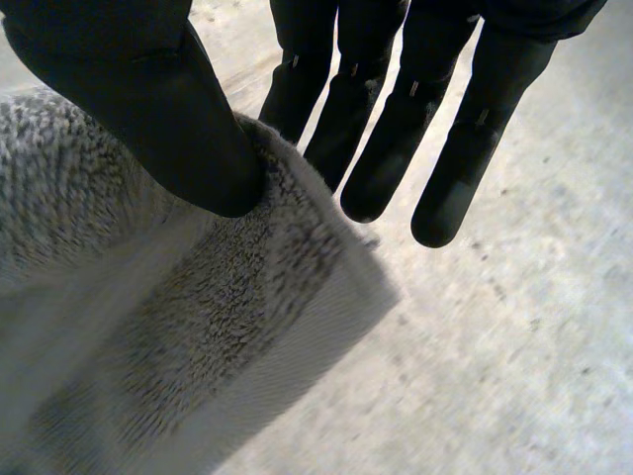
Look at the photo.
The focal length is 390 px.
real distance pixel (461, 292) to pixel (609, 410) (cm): 27.2
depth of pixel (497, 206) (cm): 65.4
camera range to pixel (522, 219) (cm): 65.3
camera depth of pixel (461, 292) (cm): 59.9
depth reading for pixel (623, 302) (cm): 62.8
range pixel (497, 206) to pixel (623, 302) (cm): 25.3
